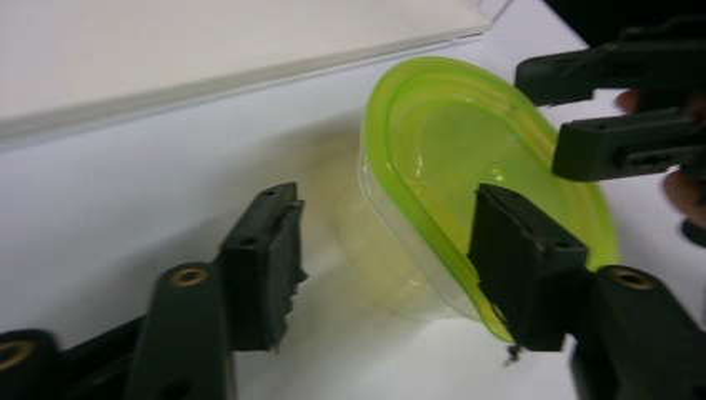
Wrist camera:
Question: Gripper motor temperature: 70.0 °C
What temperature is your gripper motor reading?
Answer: 70.0 °C

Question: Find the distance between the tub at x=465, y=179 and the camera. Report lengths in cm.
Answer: about 12.8 centimeters

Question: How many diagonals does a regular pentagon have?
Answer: A regular pentagon has five diagonals.

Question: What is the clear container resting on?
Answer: A white surface

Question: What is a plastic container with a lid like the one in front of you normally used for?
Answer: Storing food

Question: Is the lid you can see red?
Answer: No, it isn't red.

